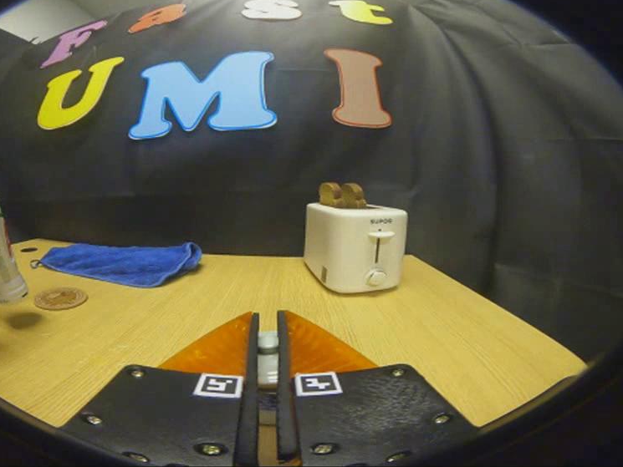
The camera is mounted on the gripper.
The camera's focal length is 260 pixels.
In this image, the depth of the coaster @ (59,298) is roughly 21 cm.
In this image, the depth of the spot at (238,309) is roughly 30 cm.
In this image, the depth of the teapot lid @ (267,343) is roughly 11 cm.
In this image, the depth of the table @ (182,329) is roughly 24 cm.
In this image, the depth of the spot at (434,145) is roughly 57 cm.
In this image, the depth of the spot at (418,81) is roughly 53 cm.
